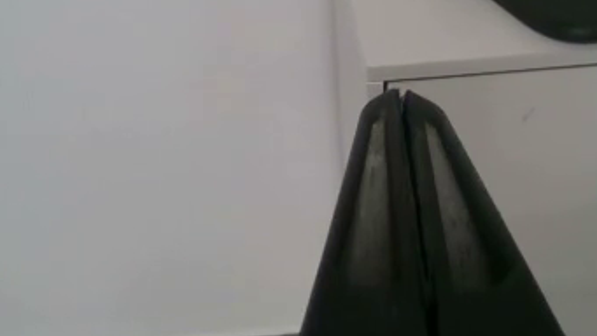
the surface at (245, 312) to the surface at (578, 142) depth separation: 61 cm
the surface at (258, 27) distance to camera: 63 cm
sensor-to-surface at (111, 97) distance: 68 cm
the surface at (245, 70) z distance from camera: 66 cm
